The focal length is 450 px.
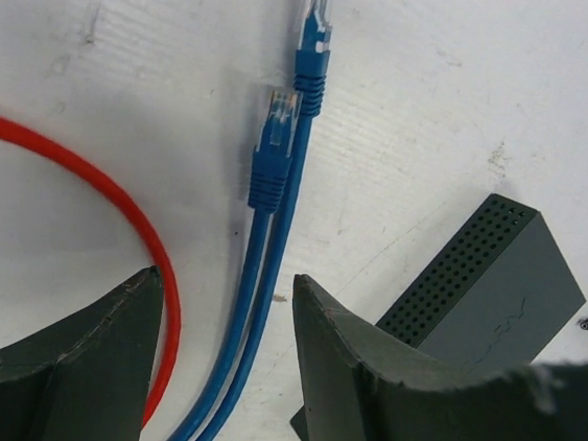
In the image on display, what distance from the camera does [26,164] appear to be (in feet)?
0.424

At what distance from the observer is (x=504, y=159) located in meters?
0.236

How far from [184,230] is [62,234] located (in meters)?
0.042

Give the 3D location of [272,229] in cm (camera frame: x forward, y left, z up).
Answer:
(18.0, 0.9, -0.4)

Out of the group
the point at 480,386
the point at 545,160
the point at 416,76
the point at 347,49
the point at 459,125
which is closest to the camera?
the point at 480,386

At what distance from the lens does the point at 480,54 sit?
0.202m

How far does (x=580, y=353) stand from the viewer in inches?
14.63

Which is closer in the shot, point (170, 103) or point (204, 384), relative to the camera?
point (170, 103)

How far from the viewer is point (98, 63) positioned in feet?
0.424

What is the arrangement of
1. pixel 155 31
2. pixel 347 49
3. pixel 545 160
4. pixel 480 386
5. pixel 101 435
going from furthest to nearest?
pixel 545 160 → pixel 347 49 → pixel 155 31 → pixel 101 435 → pixel 480 386

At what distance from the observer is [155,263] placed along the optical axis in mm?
162

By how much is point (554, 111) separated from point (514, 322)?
11.0 cm

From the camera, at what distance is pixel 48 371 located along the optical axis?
6.5cm

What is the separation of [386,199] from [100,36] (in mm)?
134

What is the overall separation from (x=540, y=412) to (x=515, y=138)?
227 mm

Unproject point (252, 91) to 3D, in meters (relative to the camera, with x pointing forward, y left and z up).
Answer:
(0.157, 0.015, 0.045)

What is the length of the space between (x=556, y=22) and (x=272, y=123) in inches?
5.97

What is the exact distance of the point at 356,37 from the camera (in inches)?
6.65

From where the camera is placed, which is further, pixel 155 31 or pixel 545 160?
pixel 545 160

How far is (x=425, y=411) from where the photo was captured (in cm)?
4.6

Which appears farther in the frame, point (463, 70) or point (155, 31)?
point (463, 70)

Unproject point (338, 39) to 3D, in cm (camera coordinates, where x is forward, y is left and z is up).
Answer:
(16.6, -1.6, 6.5)

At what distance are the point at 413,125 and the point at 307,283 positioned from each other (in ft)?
0.329
